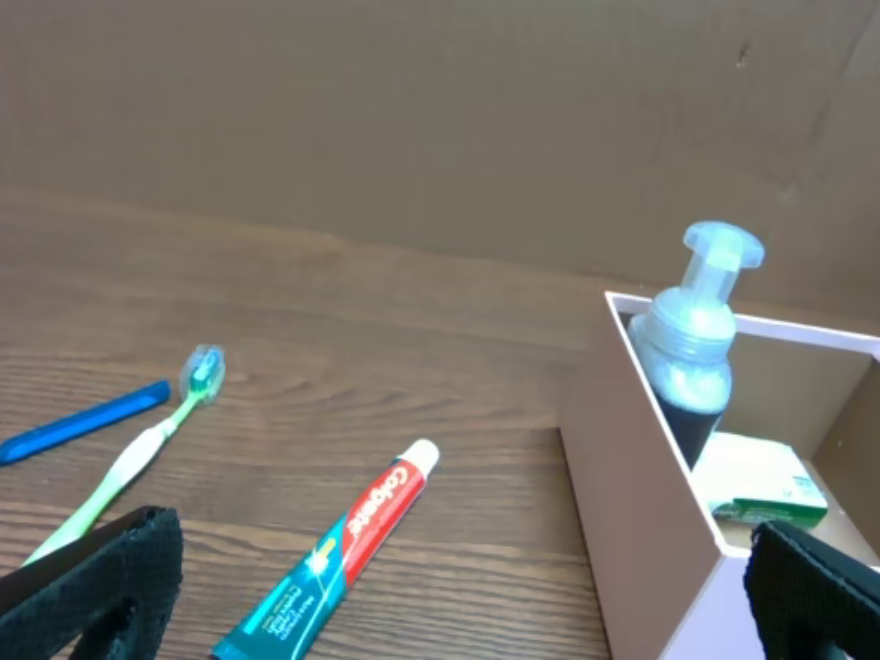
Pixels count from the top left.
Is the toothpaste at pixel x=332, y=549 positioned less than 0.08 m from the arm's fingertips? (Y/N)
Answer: N
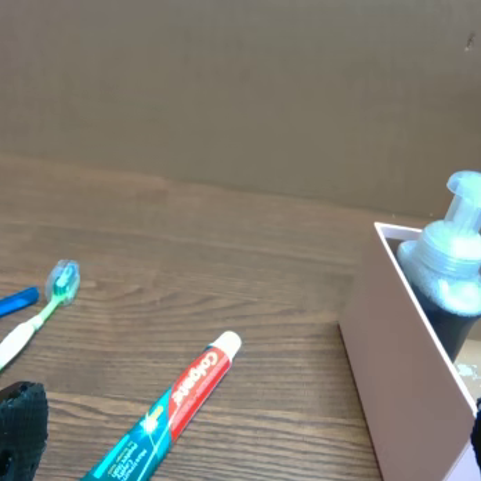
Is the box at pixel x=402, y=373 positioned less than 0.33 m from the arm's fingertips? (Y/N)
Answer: Y
